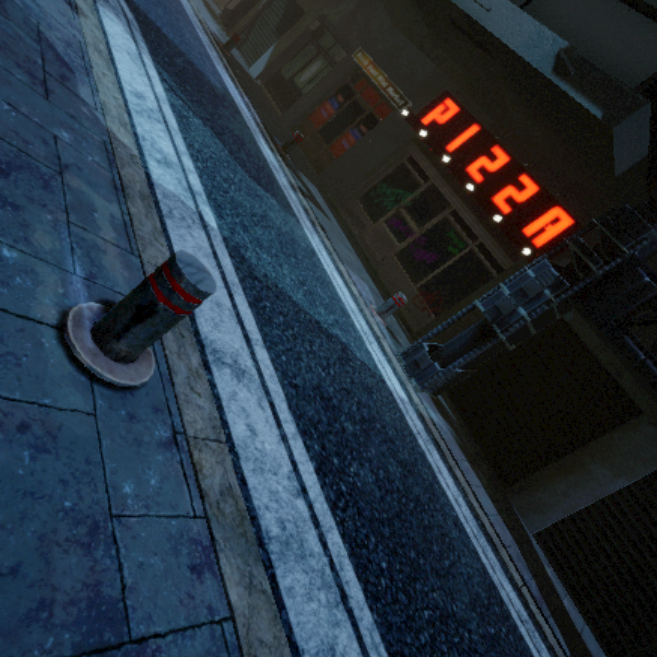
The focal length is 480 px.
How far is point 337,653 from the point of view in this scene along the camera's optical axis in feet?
7.40

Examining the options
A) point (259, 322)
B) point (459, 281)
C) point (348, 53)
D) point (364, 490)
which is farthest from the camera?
point (348, 53)

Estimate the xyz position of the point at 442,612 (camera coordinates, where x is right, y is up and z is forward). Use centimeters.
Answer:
(83, -207, 344)

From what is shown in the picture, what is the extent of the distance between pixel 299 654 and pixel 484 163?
9947 millimetres

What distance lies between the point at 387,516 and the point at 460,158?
28.8 feet

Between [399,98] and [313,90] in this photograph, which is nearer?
[399,98]

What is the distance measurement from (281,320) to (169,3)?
984cm

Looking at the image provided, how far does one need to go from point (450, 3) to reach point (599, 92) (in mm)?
3517

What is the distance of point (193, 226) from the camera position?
4035mm

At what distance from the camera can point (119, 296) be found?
8.48ft

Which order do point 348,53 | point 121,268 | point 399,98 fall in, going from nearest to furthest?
point 121,268, point 399,98, point 348,53

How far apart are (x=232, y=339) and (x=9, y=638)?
2.24 m

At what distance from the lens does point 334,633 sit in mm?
2323

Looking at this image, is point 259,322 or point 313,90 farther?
point 313,90

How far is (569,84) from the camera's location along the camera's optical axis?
21.6ft

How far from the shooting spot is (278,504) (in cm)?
262

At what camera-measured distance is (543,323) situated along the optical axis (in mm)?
7268

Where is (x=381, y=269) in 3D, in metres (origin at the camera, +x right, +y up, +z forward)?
(1.24, 1.37, 11.33)

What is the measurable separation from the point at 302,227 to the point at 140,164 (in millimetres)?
4104

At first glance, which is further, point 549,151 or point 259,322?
point 549,151

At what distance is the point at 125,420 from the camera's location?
207 cm

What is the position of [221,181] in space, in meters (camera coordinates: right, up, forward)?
(-1.22, 1.68, 5.57)

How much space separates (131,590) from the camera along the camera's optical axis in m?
1.61
